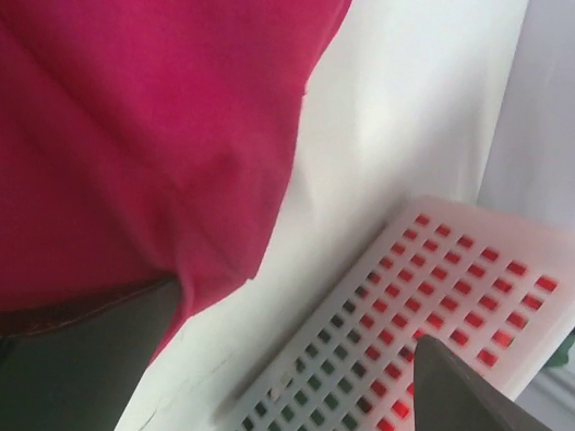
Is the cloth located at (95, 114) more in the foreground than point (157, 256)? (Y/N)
Y

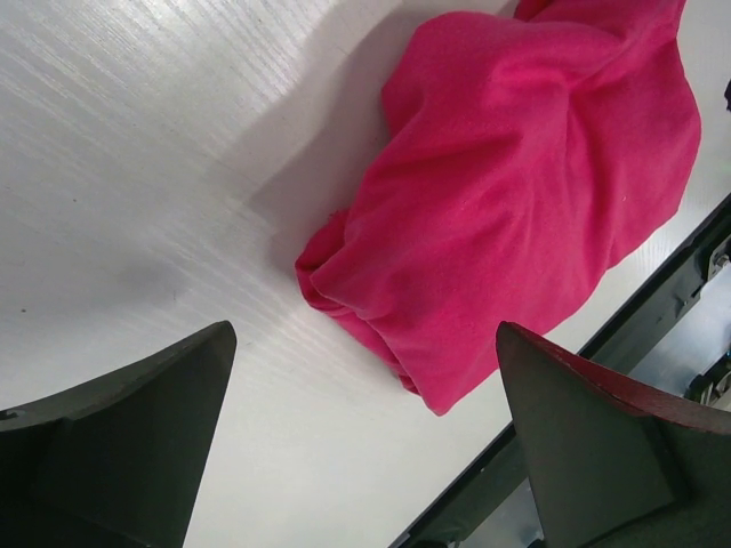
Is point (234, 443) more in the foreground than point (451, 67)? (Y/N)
N

